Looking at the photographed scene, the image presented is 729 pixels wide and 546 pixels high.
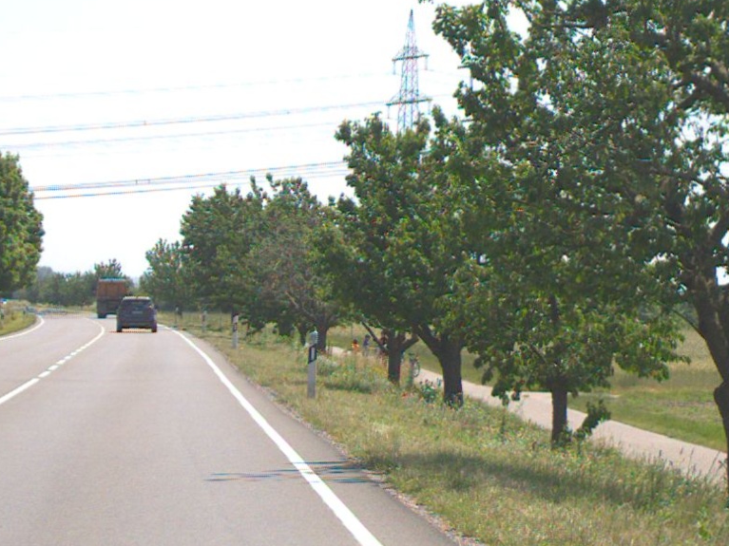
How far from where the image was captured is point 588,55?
29.4 meters

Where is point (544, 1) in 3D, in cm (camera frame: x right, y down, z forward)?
(159, -239, 2901)

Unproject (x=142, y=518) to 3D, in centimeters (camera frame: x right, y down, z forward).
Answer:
(-150, 165, 2191)

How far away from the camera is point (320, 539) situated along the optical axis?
20.2 metres

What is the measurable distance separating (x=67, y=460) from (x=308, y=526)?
8.37 meters

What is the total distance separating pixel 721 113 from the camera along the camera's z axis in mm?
32089

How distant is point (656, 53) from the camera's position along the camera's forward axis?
26.7 m

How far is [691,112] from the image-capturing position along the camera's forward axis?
30.5 meters

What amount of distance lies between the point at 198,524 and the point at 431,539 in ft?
6.54

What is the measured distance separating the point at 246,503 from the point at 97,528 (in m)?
2.98

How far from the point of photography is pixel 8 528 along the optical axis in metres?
20.9

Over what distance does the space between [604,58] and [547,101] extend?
1253mm

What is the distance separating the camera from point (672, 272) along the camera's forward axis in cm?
2818

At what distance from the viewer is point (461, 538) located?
20539 mm

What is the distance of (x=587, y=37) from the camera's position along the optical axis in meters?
31.8

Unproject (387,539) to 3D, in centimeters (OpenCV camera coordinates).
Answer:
(14, 164, 2011)
